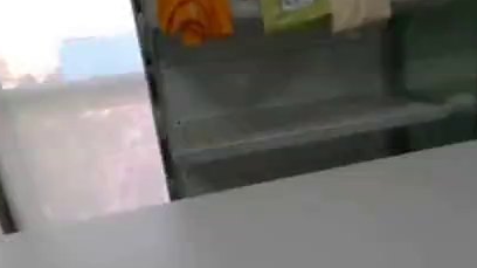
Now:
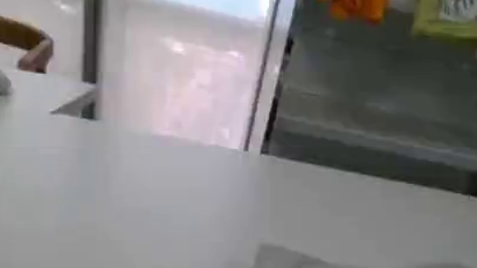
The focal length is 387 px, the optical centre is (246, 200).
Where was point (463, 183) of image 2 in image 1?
[381, 142]
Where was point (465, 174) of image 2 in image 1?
[380, 134]
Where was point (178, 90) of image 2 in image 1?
[86, 162]
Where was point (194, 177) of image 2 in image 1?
[64, 263]
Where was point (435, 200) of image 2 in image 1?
[319, 183]
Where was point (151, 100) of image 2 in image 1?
[64, 181]
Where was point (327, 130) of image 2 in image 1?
[230, 147]
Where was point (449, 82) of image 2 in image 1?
[328, 59]
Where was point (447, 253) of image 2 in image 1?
[326, 236]
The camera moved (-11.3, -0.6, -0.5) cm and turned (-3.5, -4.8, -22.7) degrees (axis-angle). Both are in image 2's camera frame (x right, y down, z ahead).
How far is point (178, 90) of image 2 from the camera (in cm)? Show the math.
In image 1: (86, 162)
Lens distortion: small
Corrected for the turn = (86, 162) rotated by (3.5, 4.8, 22.7) degrees = (151, 88)
Shift in x = 151 - 178 = -27 px
Pixels from centre = 151 - 246 = -95 px
Depth = (focal length * move right - pixels from centre * move ahead) / shift = (387 * (-11.3) - (-95) * (-0.5)) / (-27) = (-4373.1 - 47.5) / (-27) = -4420.6 / (-27) = 163.7 cm
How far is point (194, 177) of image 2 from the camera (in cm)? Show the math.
In image 1: (64, 263)
Lens distortion: small
Corrected for the turn = (64, 263) rotated by (3.5, 4.8, 22.7) degrees = (97, 172)
Shift in x = 97 - 194 = -97 px
Pixels from centre = 97 - 246 = -149 px
Depth = (focal length * move right - pixels from centre * move ahead) / shift = (387 * (-11.3) - (-149) * (-0.5)) / (-97) = (-4373.1 - 74.5) / (-97) = -4447.6 / (-97) = 45.9 cm
